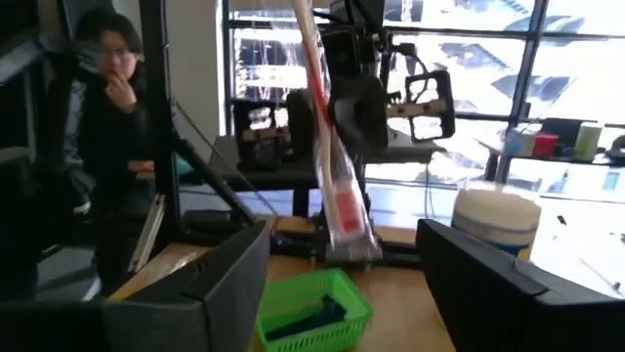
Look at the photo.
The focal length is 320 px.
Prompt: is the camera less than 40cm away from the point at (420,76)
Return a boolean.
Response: True

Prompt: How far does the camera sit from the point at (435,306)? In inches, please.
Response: 20.3in

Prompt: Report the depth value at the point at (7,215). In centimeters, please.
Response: 126.0cm

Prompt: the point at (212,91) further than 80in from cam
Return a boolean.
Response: True

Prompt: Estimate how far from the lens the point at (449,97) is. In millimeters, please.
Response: 260mm

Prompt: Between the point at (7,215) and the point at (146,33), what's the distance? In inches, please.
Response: 49.7in

